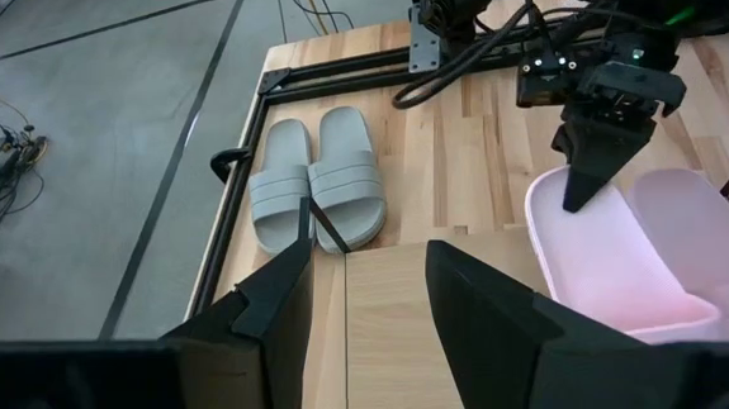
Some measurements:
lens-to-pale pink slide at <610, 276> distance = 318 mm
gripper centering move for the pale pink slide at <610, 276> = right by 206 mm, down by 121 mm
